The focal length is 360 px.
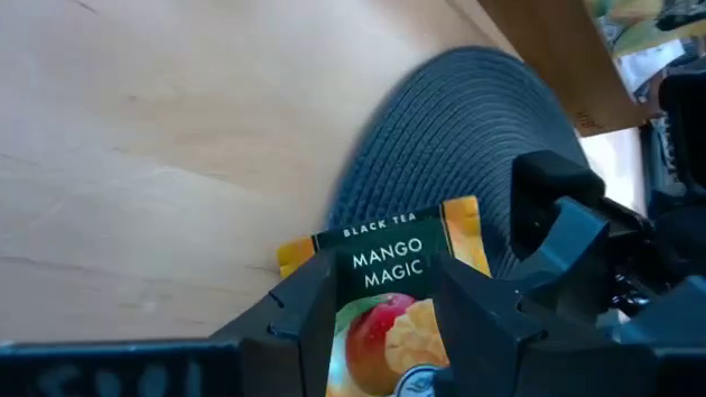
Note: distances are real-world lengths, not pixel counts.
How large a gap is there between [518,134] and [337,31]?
15.4 cm

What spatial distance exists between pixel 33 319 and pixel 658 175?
709mm

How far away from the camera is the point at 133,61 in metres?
0.089

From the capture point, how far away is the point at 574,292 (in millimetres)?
130

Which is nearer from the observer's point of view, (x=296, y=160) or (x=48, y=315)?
(x=48, y=315)

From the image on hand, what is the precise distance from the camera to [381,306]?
11.0cm

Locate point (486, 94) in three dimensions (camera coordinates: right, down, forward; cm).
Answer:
(7.9, -6.1, 21.5)

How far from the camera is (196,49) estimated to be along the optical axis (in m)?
0.101

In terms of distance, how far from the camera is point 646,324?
9.6 centimetres

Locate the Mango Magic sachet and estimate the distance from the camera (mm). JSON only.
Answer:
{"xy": [402, 291], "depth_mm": 111}

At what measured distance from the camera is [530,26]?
0.236 meters

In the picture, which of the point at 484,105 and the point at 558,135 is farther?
the point at 558,135

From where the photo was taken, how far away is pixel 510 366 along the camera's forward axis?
6.4cm

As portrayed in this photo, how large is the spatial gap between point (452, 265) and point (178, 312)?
2.77 inches

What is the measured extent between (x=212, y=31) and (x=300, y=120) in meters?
0.036

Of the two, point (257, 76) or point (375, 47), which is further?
point (375, 47)

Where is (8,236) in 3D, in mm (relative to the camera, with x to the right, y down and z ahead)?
(-67, 7, 71)

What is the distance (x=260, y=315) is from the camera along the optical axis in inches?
2.59
